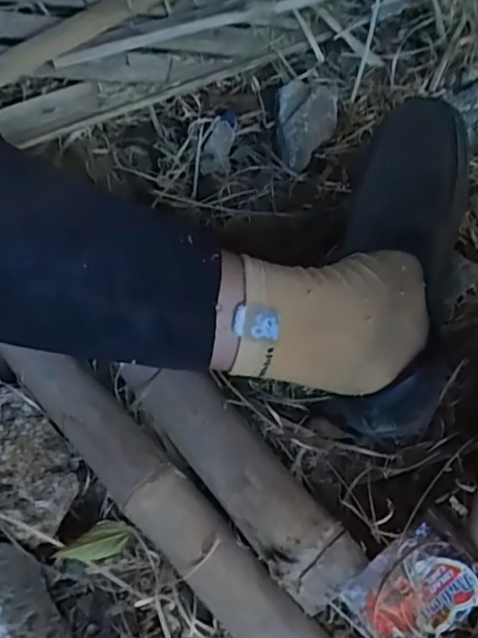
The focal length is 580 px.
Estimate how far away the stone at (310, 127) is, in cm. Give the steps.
Edges: (300, 80), (299, 172)
Real size ≈ 9.1 cm
Size in pixels = sqrt((300 - 299)^2 + (172 - 80)^2) = 92 px
Distance from the camera = focal length * real size / size in pixels = 580 * 9.1 / 92 = 57.4 cm
